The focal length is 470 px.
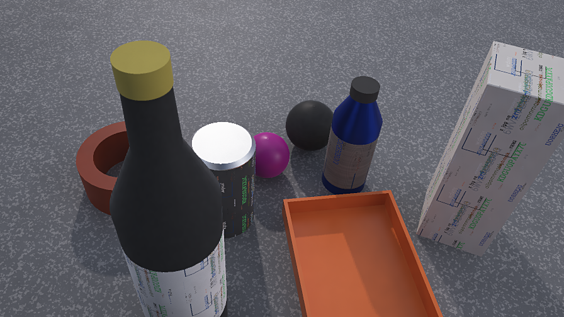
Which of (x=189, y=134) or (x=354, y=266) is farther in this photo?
(x=189, y=134)

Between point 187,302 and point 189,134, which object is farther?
point 189,134

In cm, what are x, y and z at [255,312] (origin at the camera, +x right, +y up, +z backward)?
(-2.6, -15.3, -46.4)

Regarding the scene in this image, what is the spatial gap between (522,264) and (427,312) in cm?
13.9

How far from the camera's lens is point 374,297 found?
0.480 m

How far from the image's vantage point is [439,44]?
832 millimetres

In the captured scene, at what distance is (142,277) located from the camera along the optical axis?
33.6 centimetres

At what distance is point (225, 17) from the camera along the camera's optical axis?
2.791 feet

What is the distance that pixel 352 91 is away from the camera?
48.4 cm

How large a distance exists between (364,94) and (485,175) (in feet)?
0.460

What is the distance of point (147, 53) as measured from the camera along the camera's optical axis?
0.795 ft

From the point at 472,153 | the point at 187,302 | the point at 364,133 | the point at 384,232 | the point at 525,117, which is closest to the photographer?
the point at 187,302

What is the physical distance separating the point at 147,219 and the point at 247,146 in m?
0.176

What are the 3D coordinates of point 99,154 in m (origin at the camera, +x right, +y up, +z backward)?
(-0.216, 0.005, -0.551)

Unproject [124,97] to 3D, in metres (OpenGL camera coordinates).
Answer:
(-0.083, 0.032, -0.245)

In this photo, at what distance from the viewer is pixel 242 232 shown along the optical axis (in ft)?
1.708

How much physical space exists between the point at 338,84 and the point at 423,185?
223 millimetres

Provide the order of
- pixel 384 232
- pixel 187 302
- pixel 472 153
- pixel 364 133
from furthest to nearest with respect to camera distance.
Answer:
pixel 384 232 → pixel 364 133 → pixel 472 153 → pixel 187 302

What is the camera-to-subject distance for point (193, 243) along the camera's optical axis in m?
0.310

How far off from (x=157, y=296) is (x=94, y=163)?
0.790 feet

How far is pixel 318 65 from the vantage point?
76.4cm

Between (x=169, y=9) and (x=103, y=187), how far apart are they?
471 mm

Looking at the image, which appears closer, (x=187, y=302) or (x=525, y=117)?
(x=187, y=302)
